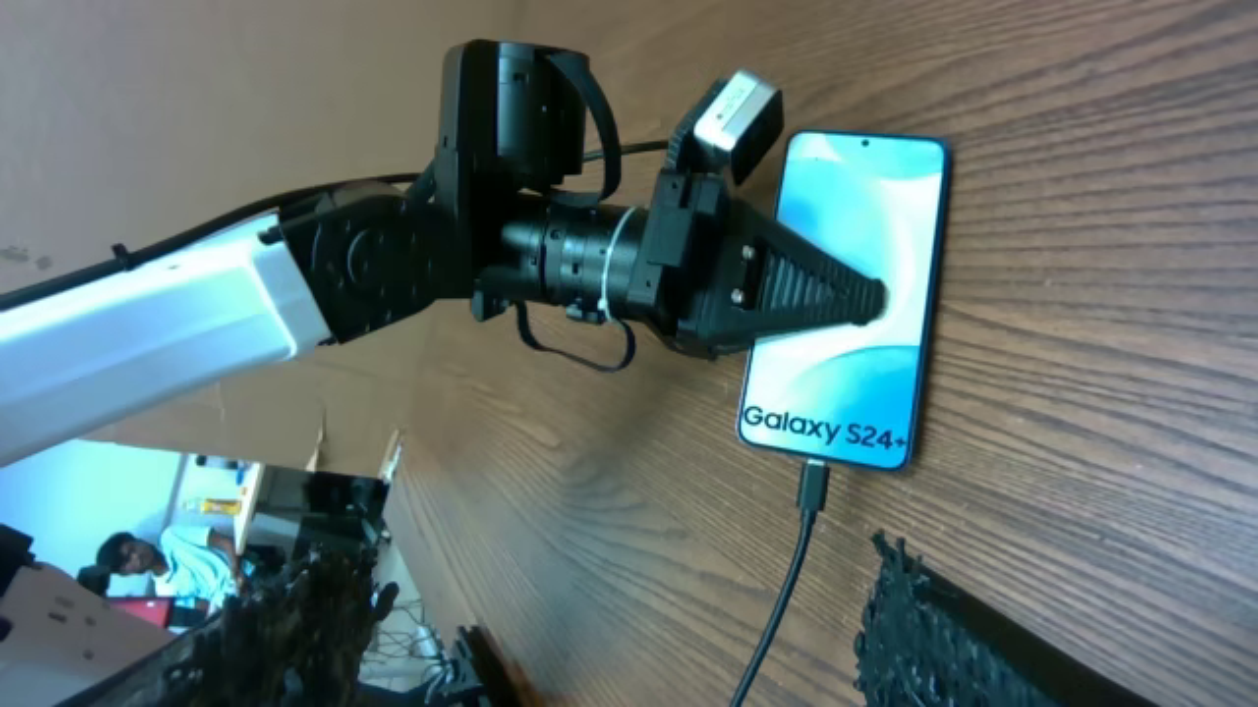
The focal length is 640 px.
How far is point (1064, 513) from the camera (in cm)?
23.2
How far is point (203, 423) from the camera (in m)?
0.829
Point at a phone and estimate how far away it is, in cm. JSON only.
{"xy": [832, 383], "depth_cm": 29.5}
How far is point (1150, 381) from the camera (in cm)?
22.0
